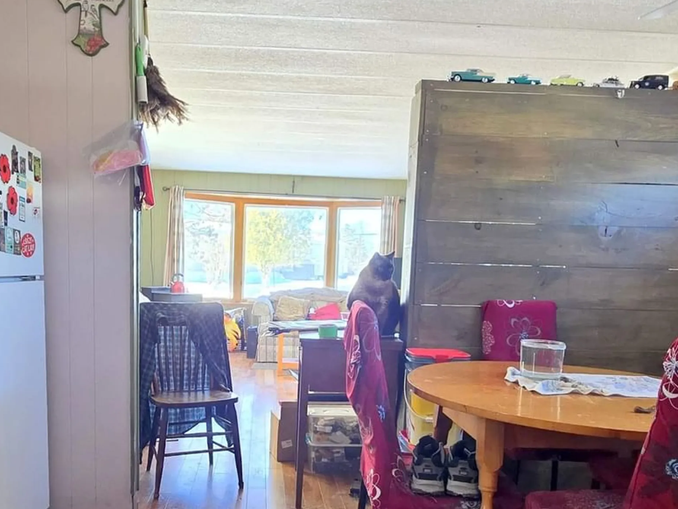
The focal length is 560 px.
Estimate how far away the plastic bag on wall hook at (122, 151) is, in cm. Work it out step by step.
Edge pixels: (88, 158), (147, 143)
Real size ≈ 25.6 cm
Size in pixels = √((147 - 88)² + (158 - 143)²) = 61 px
Depth = focal length · real size / size in pixels = 560 · 25.6 / 61 = 235.0 cm
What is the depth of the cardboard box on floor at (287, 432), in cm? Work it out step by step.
Edge pixels: (286, 400), (285, 463)
Real size ≈ 37.1 cm
Size in pixels = √((286 - 285)² + (463 - 400)²) = 63 px
Depth = focal length · real size / size in pixels = 560 · 37.1 / 63 = 329.8 cm
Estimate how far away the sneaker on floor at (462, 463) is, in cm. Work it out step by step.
Edge pixels: (462, 436), (462, 496)
Real size ≈ 17.8 cm
Size in pixels = 496 - 436 = 60 px
Depth = focal length · real size / size in pixels = 560 · 17.8 / 60 = 166.1 cm
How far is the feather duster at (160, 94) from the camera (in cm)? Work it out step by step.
Edge pixels: (145, 66), (186, 121)
Real size ≈ 33.5 cm
Size in pixels = √((186 - 145)² + (121 - 66)²) = 69 px
Depth = focal length · real size / size in pixels = 560 · 33.5 / 69 = 271.9 cm
